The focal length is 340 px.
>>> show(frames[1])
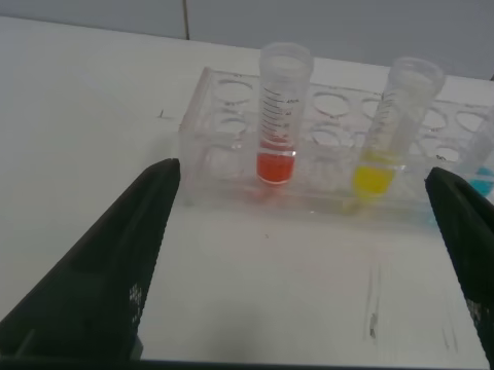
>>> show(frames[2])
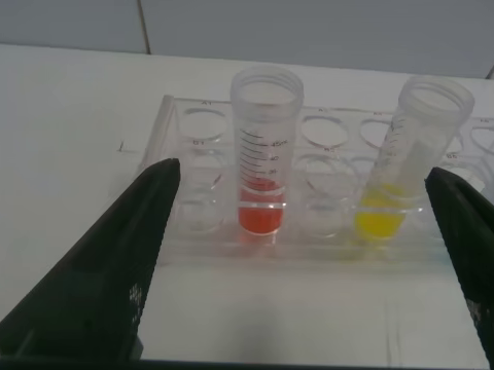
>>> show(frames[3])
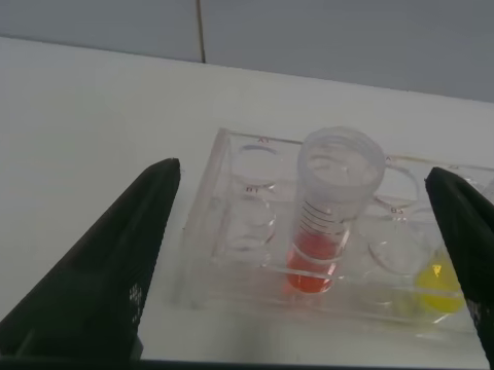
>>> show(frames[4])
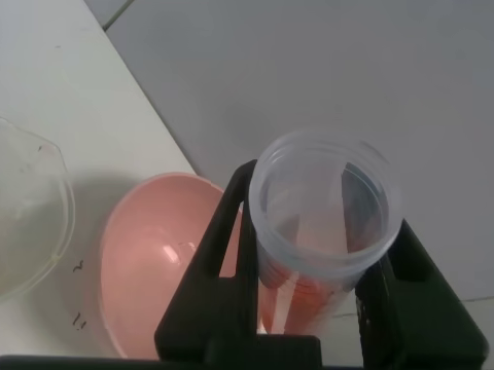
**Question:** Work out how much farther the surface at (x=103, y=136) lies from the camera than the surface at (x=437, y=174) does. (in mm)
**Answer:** 41 mm

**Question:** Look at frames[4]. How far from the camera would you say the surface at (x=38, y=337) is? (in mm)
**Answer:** 223 mm

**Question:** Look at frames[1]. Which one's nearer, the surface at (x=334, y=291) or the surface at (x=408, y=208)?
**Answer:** The surface at (x=334, y=291)

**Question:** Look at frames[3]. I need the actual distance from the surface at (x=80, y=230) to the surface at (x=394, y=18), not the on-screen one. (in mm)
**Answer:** 316 mm

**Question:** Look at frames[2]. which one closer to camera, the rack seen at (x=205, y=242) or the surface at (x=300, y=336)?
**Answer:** The surface at (x=300, y=336)

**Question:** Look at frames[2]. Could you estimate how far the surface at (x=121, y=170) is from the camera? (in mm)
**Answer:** 269 mm

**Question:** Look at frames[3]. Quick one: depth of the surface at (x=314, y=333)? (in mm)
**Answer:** 192 mm

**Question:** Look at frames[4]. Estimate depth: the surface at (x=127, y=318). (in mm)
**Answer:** 257 mm

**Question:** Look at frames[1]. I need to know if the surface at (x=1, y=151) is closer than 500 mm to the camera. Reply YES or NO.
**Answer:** YES

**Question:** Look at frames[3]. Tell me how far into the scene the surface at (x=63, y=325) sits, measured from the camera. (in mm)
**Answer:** 68 mm

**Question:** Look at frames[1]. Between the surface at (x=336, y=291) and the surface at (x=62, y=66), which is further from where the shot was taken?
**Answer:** The surface at (x=62, y=66)

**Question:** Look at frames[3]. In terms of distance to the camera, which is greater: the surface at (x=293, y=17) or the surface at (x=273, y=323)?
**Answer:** The surface at (x=293, y=17)

